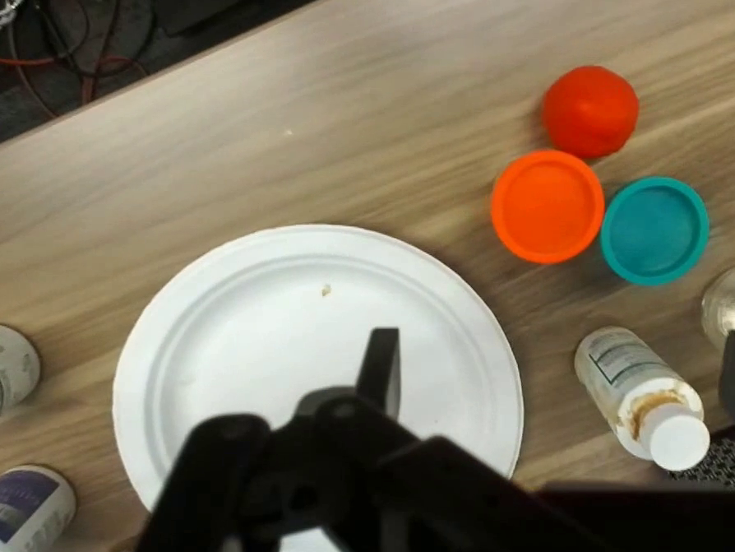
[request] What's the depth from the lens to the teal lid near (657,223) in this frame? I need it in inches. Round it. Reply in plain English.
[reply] The distance from the camera to the teal lid near (657,223) is 11 inches.
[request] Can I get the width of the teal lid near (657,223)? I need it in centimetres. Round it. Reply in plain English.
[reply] The teal lid near (657,223) measures 5 centimetres across.
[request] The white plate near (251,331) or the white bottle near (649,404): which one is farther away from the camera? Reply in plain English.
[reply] For the white plate near (251,331) versus the white bottle near (649,404), the deeper object is the white plate.
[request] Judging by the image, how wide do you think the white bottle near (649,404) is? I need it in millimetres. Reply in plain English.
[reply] The breadth of the white bottle near (649,404) is about 39 millimetres.
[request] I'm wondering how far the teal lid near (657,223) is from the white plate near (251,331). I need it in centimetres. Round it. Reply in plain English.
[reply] The white plate near (251,331) and the teal lid near (657,223) sit about 22 centimetres from each other.
